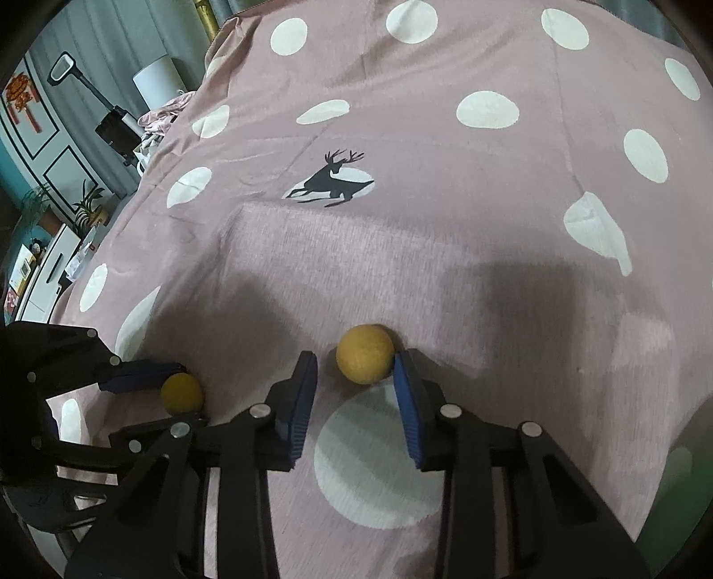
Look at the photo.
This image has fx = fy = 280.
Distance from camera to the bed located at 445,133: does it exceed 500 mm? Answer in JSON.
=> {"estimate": false}
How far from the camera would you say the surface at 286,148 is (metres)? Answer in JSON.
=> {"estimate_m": 0.258}
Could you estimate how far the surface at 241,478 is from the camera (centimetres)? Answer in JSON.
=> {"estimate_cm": 5.0}
